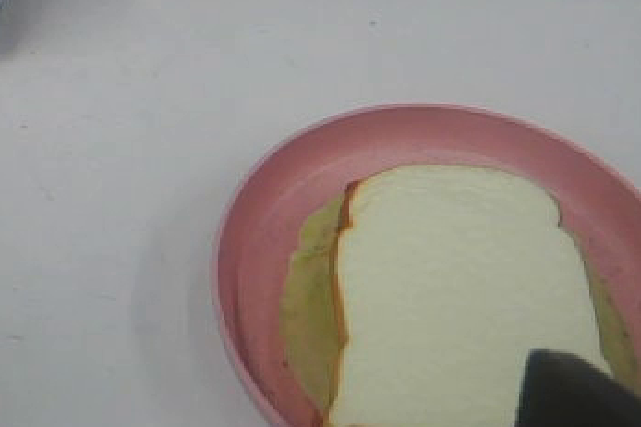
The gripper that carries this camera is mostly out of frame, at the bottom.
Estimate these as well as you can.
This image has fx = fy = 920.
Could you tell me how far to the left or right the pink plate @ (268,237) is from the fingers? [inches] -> Right 0.6 in.
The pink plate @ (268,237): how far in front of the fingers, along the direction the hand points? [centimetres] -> Roughly 29.2 cm.
